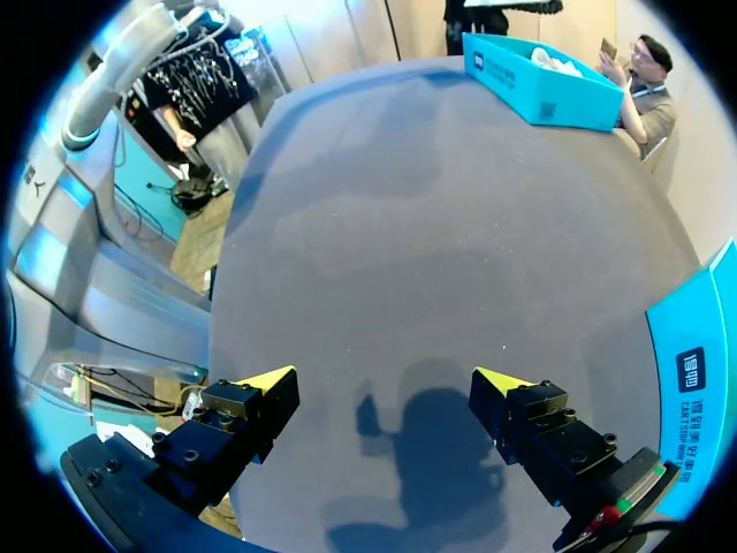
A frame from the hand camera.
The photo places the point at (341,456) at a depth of 212 mm.
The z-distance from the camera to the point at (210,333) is 306 mm.
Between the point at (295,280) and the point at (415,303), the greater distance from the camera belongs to the point at (295,280).
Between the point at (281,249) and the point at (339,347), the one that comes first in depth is the point at (339,347).
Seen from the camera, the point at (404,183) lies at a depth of 336 mm.
